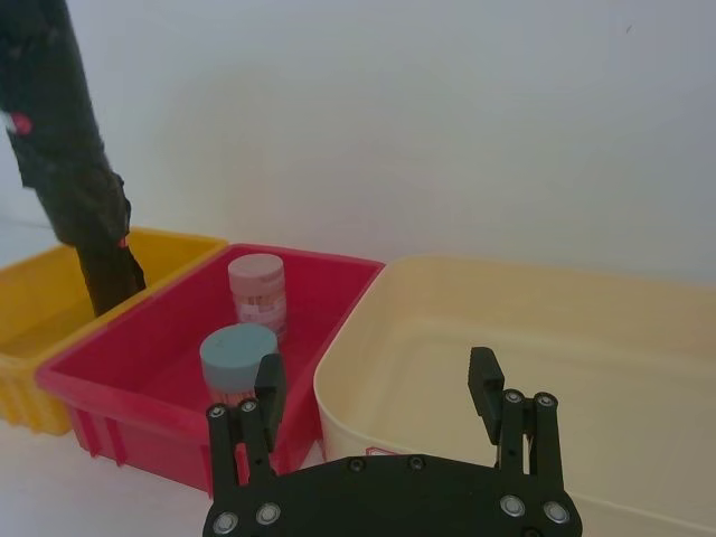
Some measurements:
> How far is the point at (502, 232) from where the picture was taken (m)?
0.462m or so.
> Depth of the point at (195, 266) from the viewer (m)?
It's about 0.424m away.
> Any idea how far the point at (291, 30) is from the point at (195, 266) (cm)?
Close to 25.8cm.
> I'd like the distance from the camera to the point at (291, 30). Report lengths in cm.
Approximately 44.6cm.
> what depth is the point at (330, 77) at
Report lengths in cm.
Somewhere near 45.5cm.
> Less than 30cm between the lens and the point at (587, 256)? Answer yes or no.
No.
